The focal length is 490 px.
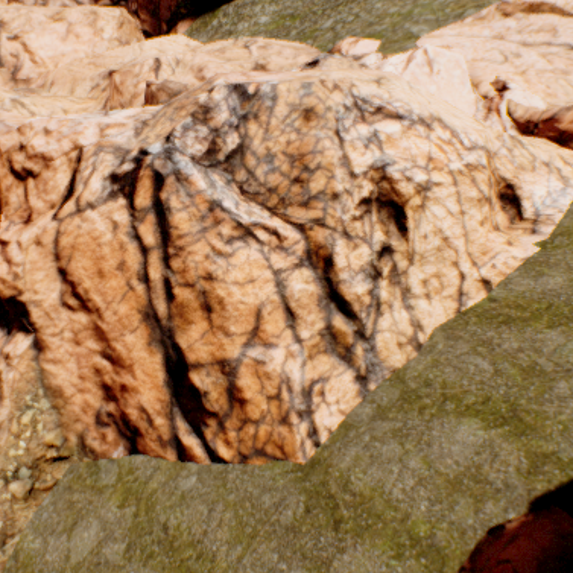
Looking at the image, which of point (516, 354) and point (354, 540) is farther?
point (516, 354)

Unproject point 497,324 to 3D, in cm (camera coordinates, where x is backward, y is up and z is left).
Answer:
(-1257, -83, -494)

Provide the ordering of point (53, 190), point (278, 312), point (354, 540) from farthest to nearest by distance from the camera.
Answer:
point (53, 190), point (278, 312), point (354, 540)

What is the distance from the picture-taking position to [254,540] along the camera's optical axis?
1040cm

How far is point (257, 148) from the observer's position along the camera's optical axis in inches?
493

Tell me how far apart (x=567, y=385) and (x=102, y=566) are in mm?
10636

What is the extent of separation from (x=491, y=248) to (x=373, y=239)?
3.74 metres

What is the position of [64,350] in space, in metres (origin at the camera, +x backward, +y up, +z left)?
(-13.12, -1.78, 6.25)

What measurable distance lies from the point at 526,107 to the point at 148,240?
47.7 feet

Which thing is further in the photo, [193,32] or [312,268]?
[193,32]

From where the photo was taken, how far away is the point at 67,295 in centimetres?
1290

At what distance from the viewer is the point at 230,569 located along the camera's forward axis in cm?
1010

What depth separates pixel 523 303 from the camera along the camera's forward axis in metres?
12.8

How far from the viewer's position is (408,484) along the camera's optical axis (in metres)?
10.2

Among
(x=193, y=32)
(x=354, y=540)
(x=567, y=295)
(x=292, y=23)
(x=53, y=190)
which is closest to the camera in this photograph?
(x=354, y=540)

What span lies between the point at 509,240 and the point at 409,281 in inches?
131

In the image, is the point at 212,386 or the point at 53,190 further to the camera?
the point at 53,190

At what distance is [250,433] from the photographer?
38.7ft

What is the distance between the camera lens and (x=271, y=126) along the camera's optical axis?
1250cm

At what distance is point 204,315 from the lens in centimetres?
1172

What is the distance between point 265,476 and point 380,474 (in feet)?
8.61

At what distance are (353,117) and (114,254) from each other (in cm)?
707

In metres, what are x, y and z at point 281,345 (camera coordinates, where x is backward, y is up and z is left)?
(-11.53, -1.33, 0.17)
